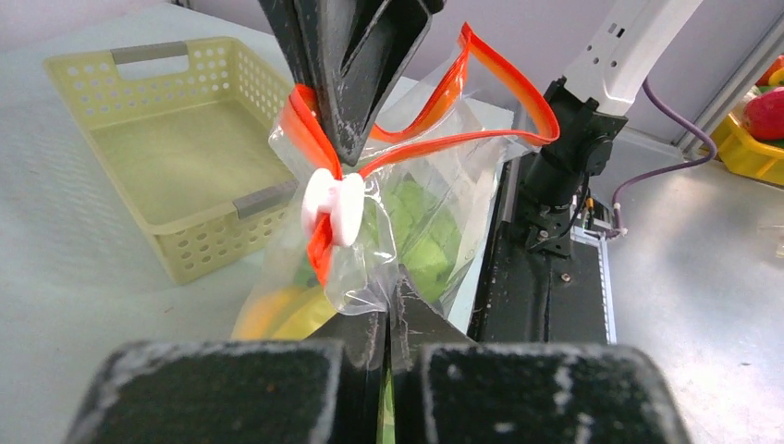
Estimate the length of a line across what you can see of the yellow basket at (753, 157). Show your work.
Real span ≈ 5.8 cm
Opposite edges: (738, 174), (759, 142)
Span in the image = √((759 - 738)² + (174 - 142)²) = 38 px
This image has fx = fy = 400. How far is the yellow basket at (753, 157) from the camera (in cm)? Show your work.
Distance from the camera = focal length · real span / span in the image = 400 · 5.8 / 38 = 61.1 cm
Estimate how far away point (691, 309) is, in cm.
42.8
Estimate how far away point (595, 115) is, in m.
0.384
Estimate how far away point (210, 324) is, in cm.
32.5
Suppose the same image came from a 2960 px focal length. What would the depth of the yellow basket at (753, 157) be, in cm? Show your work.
Distance from the camera = focal length · real span / span in the image = 2960 · 5.8 / 38 = 451.8 cm
